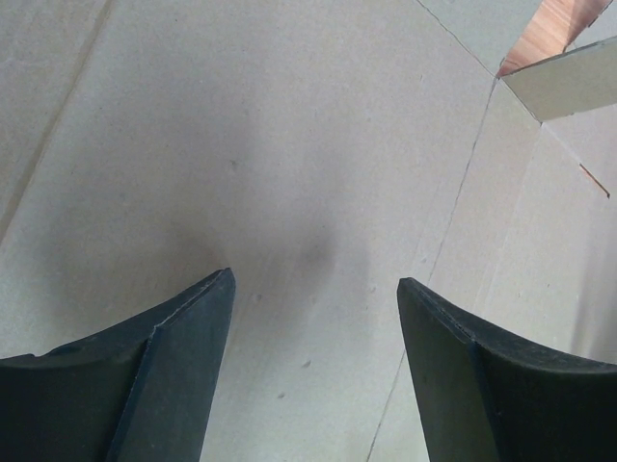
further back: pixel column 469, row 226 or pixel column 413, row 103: Pixel column 469, row 226.
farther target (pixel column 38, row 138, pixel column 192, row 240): Pixel column 192, row 240.
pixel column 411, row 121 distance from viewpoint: 19.3 centimetres.
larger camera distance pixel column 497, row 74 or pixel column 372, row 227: Pixel column 497, row 74.
